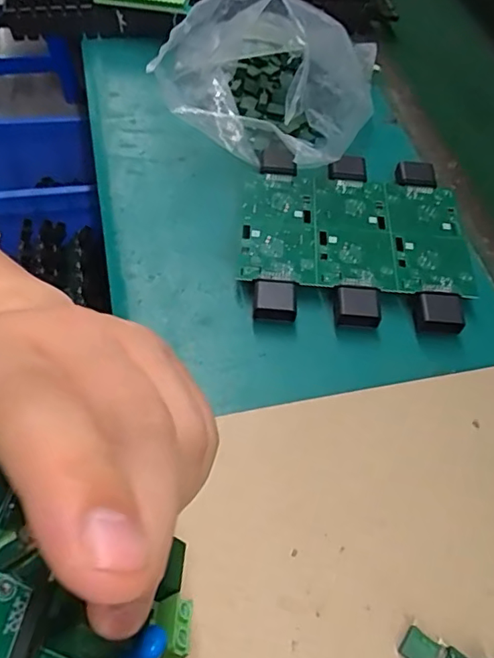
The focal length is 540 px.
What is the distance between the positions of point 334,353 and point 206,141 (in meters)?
0.234

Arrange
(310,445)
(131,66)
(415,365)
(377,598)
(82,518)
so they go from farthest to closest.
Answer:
(131,66) → (415,365) → (310,445) → (377,598) → (82,518)

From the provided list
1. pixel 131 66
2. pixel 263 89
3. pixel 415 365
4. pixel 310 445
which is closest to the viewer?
pixel 310 445

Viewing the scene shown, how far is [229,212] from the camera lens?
439 mm

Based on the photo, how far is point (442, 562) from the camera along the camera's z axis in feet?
1.024

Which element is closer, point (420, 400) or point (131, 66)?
point (420, 400)

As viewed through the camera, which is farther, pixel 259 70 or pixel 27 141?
pixel 27 141

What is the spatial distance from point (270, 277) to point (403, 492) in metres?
0.175

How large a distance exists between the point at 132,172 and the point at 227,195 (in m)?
0.094

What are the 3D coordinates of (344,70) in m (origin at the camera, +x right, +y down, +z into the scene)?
(0.094, -0.249, 0.522)

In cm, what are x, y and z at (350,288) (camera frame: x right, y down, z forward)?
(7.7, -3.0, 39.7)

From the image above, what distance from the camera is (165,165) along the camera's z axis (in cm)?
48.1

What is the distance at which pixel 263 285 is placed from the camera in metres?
0.392

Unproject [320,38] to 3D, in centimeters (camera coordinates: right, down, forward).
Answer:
(6.4, -25.5, 47.7)

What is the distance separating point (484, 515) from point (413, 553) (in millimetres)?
55

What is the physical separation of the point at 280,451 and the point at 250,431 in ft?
0.074

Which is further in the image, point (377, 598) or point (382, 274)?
point (382, 274)

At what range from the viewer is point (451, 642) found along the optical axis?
0.288m

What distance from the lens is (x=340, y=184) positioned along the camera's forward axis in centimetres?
45.8

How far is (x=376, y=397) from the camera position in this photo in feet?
1.188

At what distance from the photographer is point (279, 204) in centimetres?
44.1

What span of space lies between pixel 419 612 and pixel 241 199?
1.053 ft

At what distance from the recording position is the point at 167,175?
474 mm
